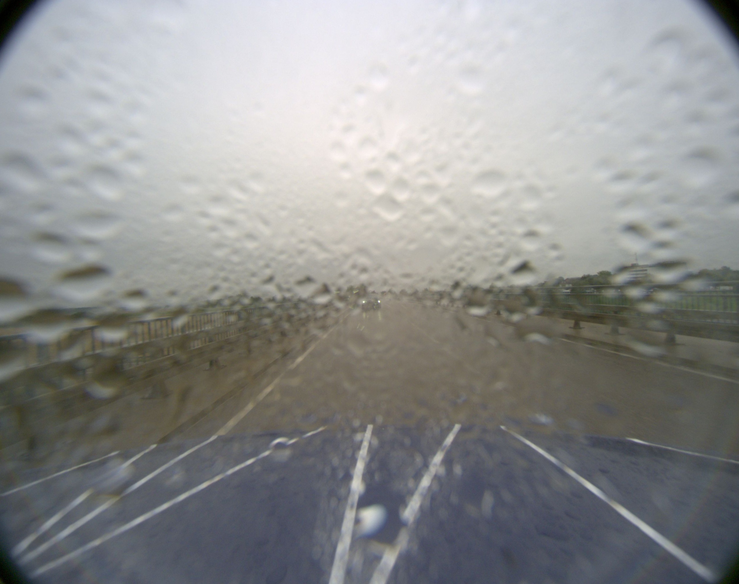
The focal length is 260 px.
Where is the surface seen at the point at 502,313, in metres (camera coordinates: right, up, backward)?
(7.58, -1.05, -14.92)

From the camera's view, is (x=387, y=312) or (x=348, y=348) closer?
(x=348, y=348)

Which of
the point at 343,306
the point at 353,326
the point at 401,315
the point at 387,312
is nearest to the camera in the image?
the point at 353,326

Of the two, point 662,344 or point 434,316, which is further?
point 434,316

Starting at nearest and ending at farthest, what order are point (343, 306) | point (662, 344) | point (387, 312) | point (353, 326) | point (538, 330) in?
point (662, 344) → point (538, 330) → point (353, 326) → point (387, 312) → point (343, 306)

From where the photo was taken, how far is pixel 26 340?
68021 mm

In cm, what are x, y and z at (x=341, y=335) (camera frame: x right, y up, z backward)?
(-114, -159, -1011)

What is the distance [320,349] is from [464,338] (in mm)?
4667

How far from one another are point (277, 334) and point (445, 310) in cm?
1572

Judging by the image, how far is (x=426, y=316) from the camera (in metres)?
16.1

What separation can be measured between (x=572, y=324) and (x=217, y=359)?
10.1 metres

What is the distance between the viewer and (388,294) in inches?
2579

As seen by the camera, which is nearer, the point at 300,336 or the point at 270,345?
the point at 270,345

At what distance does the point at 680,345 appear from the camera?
20.1 feet

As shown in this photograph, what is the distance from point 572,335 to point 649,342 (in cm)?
172

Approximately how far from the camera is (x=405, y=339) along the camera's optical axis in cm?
883

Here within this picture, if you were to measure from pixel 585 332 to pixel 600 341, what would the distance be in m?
1.44

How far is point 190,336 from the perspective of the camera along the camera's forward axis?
19.0 ft

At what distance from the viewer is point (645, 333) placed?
243 inches

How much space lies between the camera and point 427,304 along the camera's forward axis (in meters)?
28.4

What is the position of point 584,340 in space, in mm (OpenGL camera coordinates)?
(6098, -1285, -7405)

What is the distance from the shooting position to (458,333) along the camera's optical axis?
9703mm

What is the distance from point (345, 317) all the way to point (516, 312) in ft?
32.5
